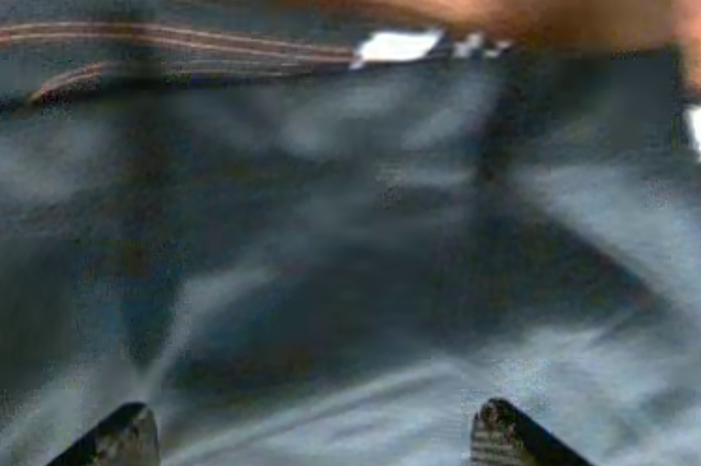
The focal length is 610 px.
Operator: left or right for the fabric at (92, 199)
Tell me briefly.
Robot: For the fabric at (92, 199), it's left.
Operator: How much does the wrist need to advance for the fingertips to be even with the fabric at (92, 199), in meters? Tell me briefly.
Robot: 0.032 m or so.
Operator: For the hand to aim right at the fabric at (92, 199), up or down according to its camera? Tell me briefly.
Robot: Up, toward the fabric at (92, 199).
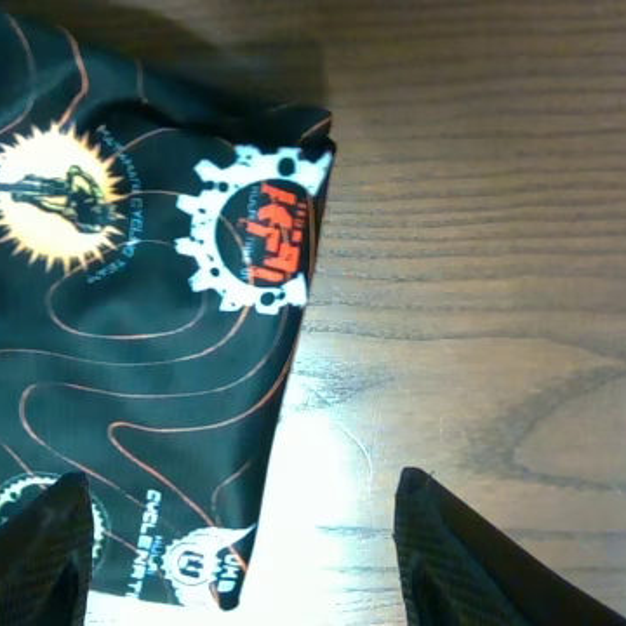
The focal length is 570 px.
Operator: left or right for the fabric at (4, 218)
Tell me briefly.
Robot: For the fabric at (4, 218), it's left.
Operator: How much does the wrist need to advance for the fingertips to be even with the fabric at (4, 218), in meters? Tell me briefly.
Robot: 0.090 m or so.
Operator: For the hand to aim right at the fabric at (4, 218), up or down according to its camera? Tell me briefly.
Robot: Up, toward the fabric at (4, 218).
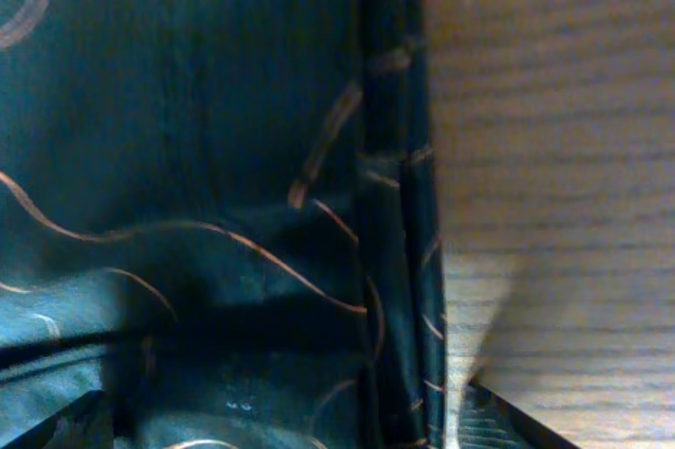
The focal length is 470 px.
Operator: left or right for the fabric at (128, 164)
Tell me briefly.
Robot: For the fabric at (128, 164), it's left.
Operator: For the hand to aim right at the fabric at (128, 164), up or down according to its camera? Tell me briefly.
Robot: Up, toward the fabric at (128, 164).
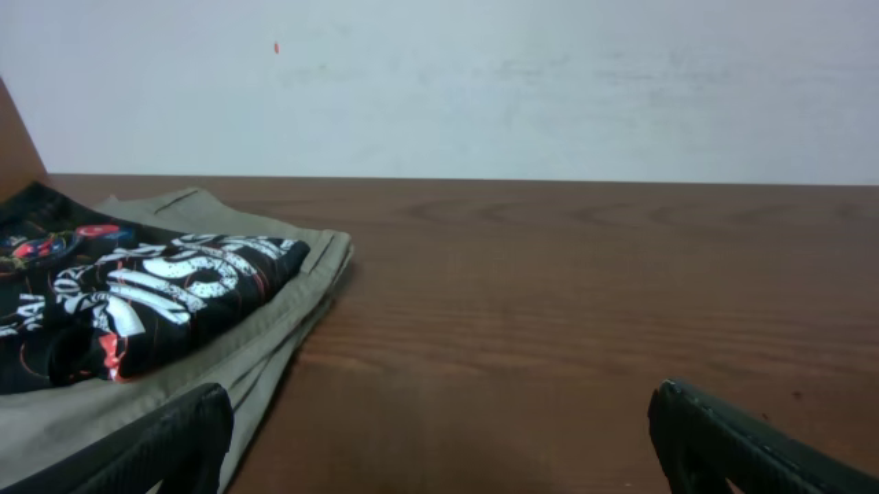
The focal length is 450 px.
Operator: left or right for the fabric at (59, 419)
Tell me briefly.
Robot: For the fabric at (59, 419), it's left.
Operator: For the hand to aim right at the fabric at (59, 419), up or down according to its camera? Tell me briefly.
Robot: Down, toward the fabric at (59, 419).
